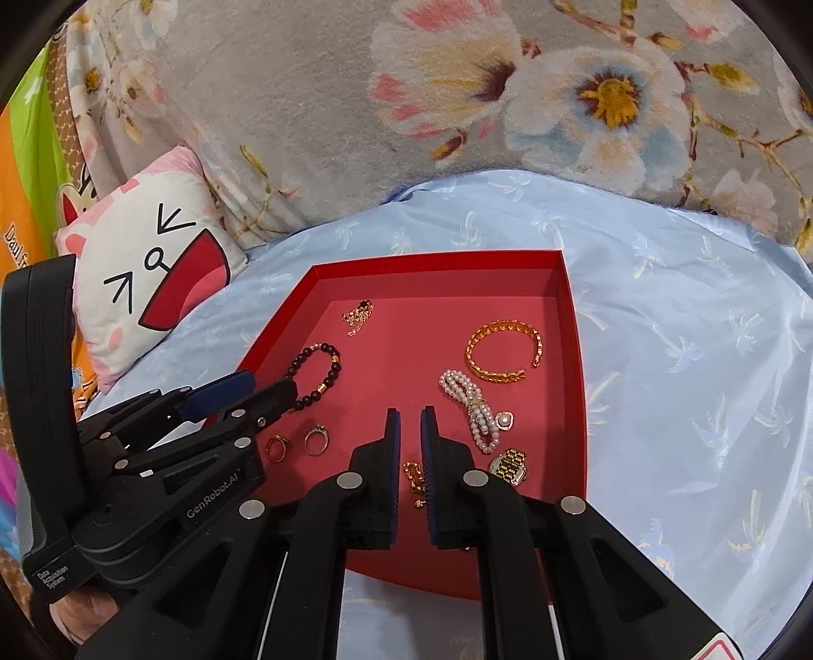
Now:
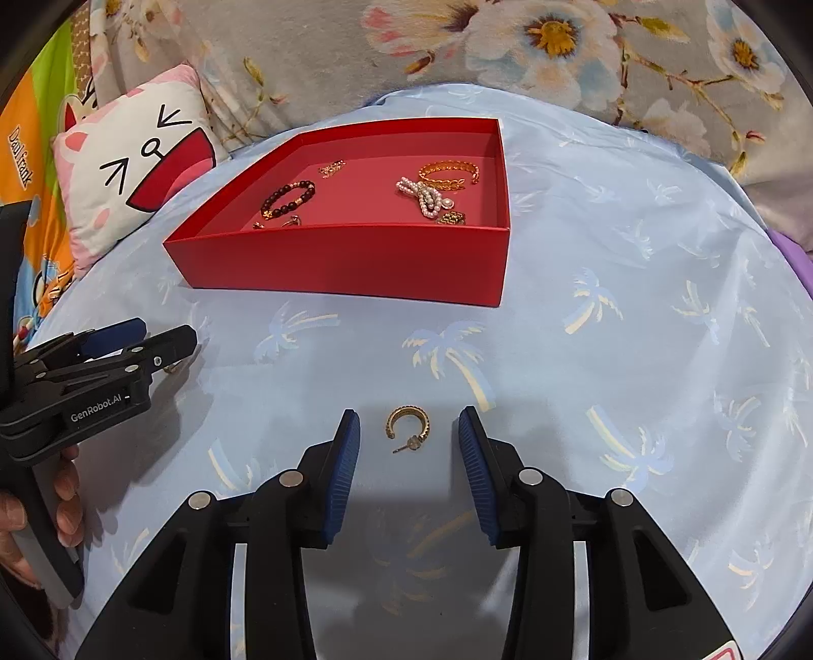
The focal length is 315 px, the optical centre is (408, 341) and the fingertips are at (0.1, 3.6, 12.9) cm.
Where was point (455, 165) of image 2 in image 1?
[510, 325]
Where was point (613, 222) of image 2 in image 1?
[697, 407]
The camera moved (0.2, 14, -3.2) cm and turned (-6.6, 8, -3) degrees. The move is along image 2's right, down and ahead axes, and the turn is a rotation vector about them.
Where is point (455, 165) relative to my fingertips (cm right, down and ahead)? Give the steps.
Same point in image 1: (510, 325)
Lens distortion: too large to triangulate
Depth by eye ≈ 28.1 cm
Right of the camera ≈ 4.7 cm
Down from the camera ≈ -17.9 cm
Offset = (right, down, depth) - fingertips = (4.7, -17.9, 28.1) - (0.1, 3.6, 12.9) = (4.6, -21.5, 15.2) cm
Between the fingers? no
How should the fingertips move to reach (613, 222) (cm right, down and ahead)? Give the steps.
Same point in image 1: (697, 407)
Lens distortion: too large to triangulate
Depth by eye ≈ 21.0 cm
Right of the camera ≈ 17.2 cm
Down from the camera ≈ -10.0 cm
Offset = (right, down, depth) - fingertips = (17.2, -10.0, 21.0) - (0.1, 3.6, 12.9) = (17.1, -13.6, 8.1) cm
Between the fingers? no
